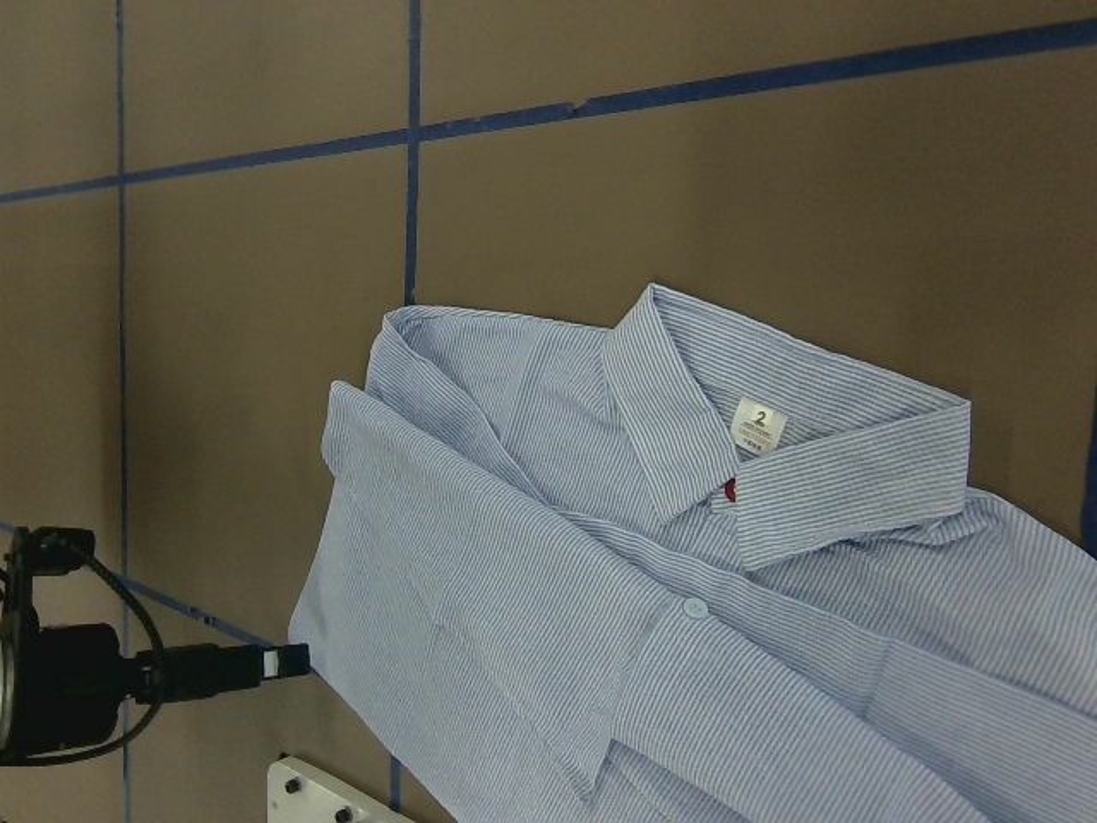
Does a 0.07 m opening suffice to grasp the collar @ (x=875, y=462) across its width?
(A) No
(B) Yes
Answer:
A
